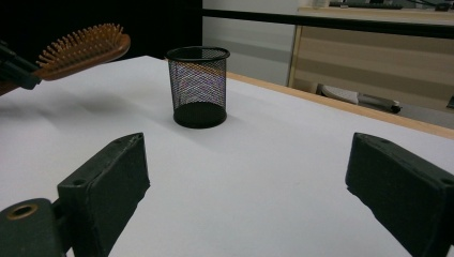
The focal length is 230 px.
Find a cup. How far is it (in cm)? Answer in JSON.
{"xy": [197, 62], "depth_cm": 28.6}
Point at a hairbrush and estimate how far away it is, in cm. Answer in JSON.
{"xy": [96, 45], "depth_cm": 33.3}
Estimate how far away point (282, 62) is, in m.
1.505
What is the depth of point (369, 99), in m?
1.934
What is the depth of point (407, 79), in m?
1.145
